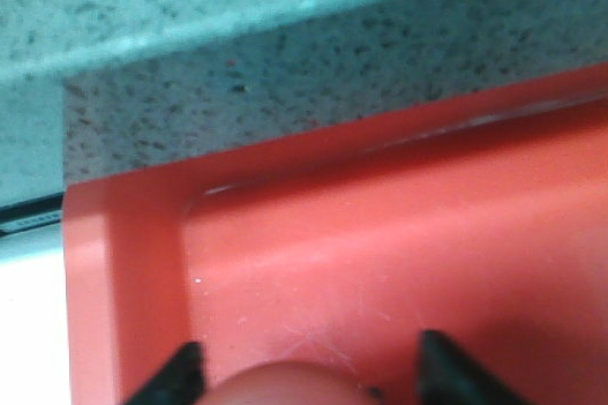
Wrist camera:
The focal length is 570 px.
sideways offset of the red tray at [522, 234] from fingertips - right 6.0 cm
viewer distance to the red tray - 16.8 cm
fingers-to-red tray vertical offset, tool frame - up 0.9 cm
